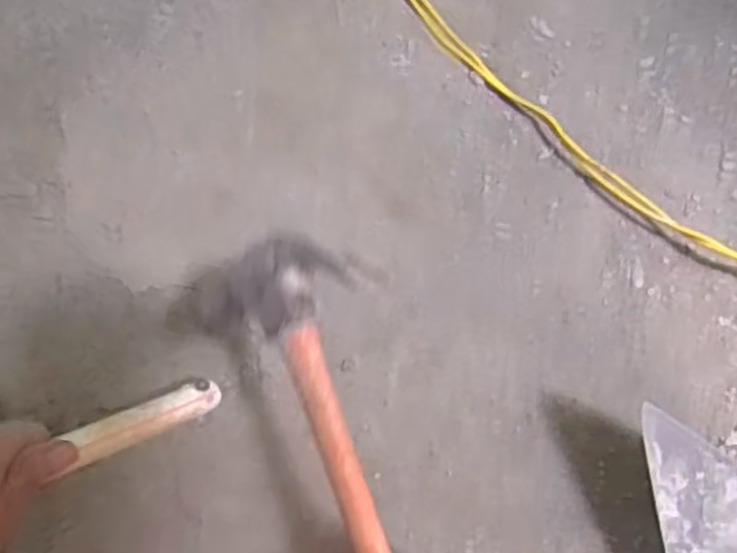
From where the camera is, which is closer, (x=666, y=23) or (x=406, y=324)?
(x=406, y=324)

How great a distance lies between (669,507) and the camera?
1.364ft

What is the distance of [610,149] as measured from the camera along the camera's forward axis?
0.564 metres

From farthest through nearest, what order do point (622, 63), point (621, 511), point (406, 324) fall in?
point (622, 63)
point (406, 324)
point (621, 511)

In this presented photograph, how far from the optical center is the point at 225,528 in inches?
19.43

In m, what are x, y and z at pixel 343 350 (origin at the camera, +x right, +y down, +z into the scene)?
(-0.016, 0.052, 0.528)

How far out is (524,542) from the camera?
0.476m

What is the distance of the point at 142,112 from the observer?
607 millimetres

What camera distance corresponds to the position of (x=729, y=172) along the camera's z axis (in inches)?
21.57

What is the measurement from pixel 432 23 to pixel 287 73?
0.122 m

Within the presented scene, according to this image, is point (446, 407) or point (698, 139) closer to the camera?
point (446, 407)

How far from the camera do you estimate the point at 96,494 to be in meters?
0.507

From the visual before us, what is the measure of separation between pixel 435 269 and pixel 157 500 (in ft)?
0.809

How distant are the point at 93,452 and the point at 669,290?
38.7cm

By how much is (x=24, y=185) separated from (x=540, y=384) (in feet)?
1.360

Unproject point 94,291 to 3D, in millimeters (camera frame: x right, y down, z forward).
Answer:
(-197, 12, 560)

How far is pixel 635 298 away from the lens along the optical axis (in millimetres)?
522

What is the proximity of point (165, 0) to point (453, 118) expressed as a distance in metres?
0.267

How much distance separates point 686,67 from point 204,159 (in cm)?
37.9

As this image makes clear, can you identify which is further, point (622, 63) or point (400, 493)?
point (622, 63)

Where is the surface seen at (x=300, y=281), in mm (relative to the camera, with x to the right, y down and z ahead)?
(-33, 3, 376)

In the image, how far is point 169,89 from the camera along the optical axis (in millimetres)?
616

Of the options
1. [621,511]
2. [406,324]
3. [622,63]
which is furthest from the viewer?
[622,63]
